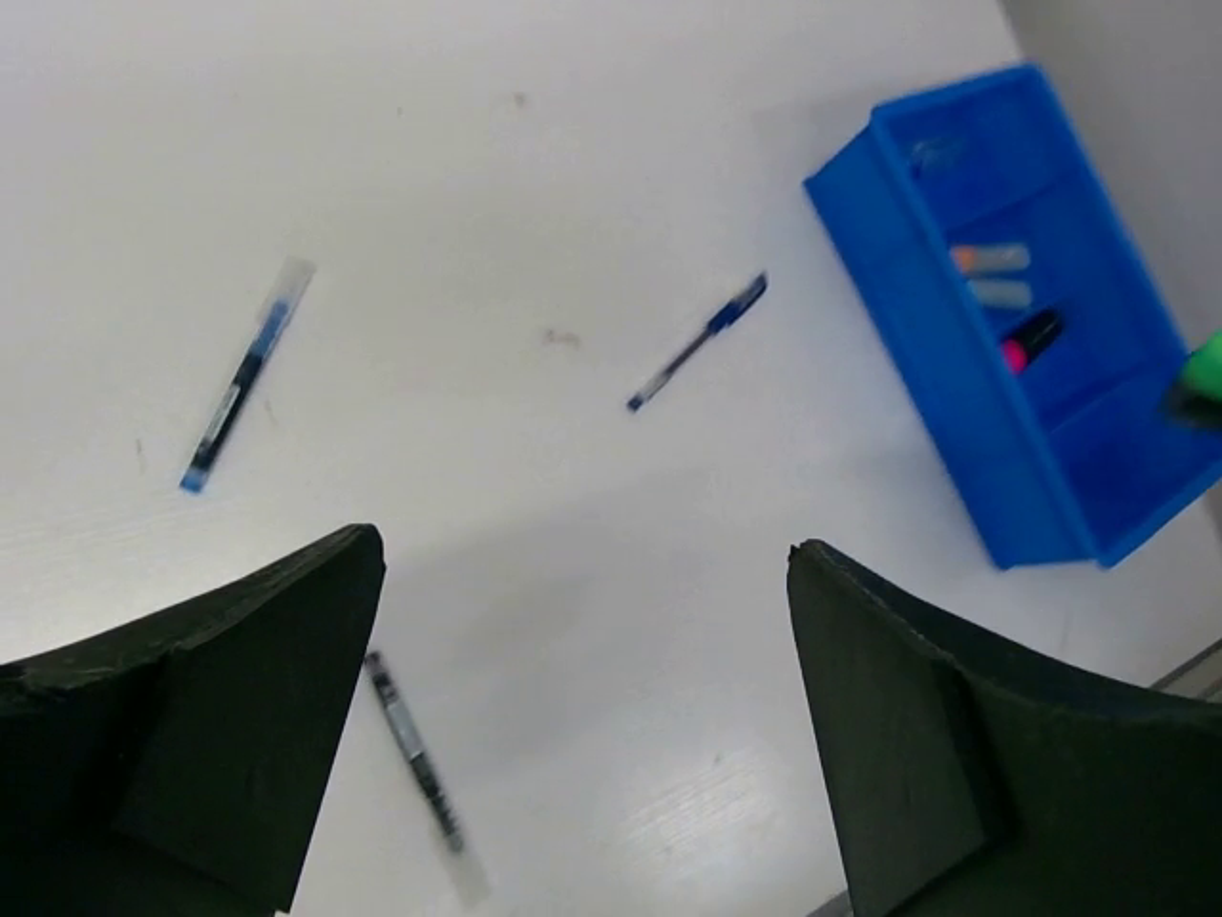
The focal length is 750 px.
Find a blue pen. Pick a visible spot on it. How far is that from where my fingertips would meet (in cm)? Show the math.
Where the fingertips would meet: at (580, 549), depth: about 14.9 cm
Blue pen: at (287, 295), depth: about 41.5 cm
Forward = object depth - fingertip depth = 41.5 - 14.9 = 26.6 cm
Right of the fingertips: about -17.4 cm
Down from the fingertips: about -11.1 cm
Total distance = sqrt(forward^2 + right^2 + down^2) = sqrt(26.6^2 + (-17.4)^2 + (-11.1)^2) = 33.7 cm
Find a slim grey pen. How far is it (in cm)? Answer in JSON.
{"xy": [392, 705], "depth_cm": 38.7}
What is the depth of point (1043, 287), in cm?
63.0
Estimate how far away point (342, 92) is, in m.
0.452
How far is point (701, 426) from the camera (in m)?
0.496
